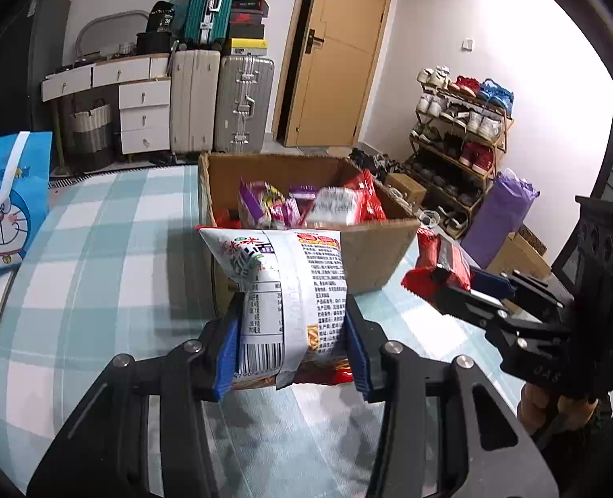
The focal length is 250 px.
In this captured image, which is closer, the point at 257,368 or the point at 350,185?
the point at 257,368

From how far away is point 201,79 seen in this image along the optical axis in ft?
4.880

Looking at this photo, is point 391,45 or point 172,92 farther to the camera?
point 391,45

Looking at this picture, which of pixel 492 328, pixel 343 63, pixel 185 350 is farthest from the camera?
pixel 343 63

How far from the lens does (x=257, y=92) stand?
5.792 ft

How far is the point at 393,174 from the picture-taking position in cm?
206.7

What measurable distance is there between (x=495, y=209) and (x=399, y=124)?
1720 millimetres

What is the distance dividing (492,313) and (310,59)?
2848 millimetres

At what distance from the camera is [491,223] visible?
4.524 ft

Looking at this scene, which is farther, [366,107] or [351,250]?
[366,107]

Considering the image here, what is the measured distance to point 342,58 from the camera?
2.239 metres

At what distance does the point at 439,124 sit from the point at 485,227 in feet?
3.646

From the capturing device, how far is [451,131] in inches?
69.32

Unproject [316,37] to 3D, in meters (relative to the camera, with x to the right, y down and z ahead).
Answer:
(0.142, -2.236, 1.924)

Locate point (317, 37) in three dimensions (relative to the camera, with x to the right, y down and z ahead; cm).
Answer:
(16.0, -225.1, 193.0)

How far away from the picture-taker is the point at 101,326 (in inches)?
8.04

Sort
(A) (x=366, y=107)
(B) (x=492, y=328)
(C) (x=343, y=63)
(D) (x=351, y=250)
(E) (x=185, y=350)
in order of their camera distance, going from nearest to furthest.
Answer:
(E) (x=185, y=350) → (B) (x=492, y=328) → (D) (x=351, y=250) → (C) (x=343, y=63) → (A) (x=366, y=107)

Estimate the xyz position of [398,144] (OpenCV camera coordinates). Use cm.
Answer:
(110.6, -122.8, 261.7)

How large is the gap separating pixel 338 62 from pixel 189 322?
304.1 centimetres

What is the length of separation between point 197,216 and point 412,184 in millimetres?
1989

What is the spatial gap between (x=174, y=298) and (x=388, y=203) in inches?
12.16

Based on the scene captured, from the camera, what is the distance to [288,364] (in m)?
0.096

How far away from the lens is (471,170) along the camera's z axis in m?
1.474
